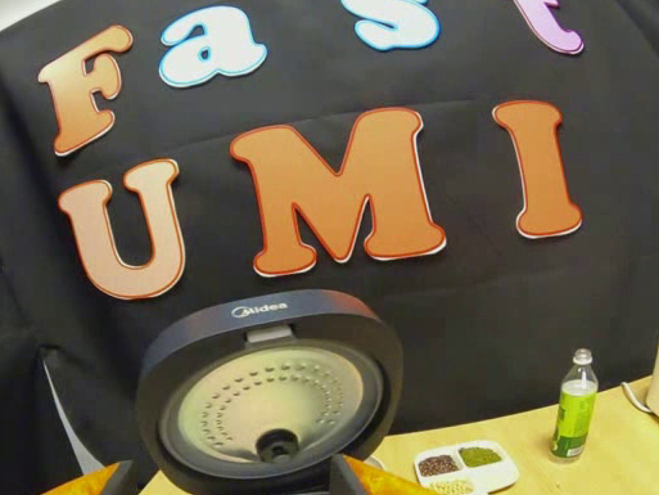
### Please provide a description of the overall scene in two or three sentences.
A Midea appliance with its round lid raised stands at a light wooden table, in front of a dark backdrop bearing large cut-out letters that spell "Fast UMI". To its right are a white divided dish holding small grains or beans of different colours and a bottle with a green label. Orange-tipped gripper fingers are visible along the bottom edge of the picture.

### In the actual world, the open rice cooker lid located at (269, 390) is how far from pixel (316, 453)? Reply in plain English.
The estimated distance from pixel (316, 453) to the open rice cooker lid located at (269, 390) is 111 millimeters.

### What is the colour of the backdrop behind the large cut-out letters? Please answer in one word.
Black

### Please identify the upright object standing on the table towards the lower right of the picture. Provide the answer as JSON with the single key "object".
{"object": "bottle"}

